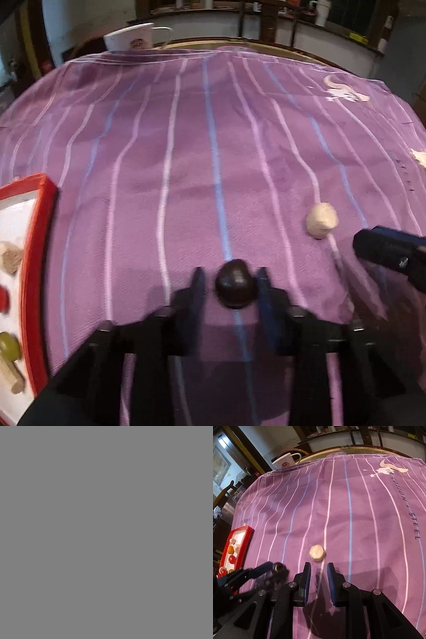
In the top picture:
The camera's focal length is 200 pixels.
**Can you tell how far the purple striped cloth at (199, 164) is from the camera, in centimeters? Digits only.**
16.9

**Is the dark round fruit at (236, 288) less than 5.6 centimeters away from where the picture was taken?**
No

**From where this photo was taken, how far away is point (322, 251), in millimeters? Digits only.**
132

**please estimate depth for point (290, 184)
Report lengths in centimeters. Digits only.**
16.1

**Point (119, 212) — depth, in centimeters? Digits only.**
14.8

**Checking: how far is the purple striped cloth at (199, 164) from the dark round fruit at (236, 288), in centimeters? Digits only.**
10.7

